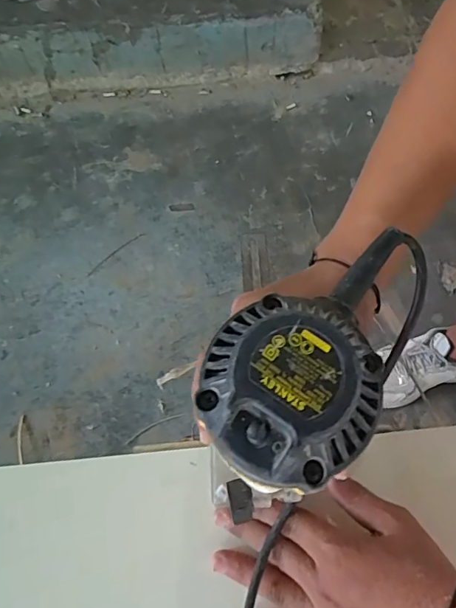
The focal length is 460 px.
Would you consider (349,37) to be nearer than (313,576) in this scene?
No

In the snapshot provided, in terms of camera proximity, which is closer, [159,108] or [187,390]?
[187,390]

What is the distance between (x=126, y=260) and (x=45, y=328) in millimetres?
205

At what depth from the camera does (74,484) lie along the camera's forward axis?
37.2cm

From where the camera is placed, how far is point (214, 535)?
13.88 inches

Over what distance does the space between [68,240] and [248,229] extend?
0.392 m

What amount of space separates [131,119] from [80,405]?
2.304 ft

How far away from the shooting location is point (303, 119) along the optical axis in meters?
1.166

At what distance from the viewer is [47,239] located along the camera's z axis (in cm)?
102.8

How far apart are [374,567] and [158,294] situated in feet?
2.457

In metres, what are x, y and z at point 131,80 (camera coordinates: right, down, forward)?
(-0.252, -0.592, 1.178)

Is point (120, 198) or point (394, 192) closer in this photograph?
point (394, 192)

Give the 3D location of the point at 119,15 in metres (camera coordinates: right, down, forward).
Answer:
(-0.254, -0.680, 1.035)

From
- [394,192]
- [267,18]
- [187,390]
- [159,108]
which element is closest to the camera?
[394,192]

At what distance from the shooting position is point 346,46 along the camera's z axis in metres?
1.229

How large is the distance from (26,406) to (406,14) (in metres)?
1.478

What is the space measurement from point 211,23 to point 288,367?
3.666 feet

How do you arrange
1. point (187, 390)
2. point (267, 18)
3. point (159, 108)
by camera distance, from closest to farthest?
point (187, 390) → point (267, 18) → point (159, 108)

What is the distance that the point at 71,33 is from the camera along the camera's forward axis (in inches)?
40.67

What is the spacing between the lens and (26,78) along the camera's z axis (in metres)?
1.137

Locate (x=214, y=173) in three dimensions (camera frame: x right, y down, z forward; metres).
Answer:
(-0.031, -0.322, 1.099)

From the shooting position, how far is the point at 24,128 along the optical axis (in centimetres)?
115.0

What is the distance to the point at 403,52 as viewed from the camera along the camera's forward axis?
48.51 inches
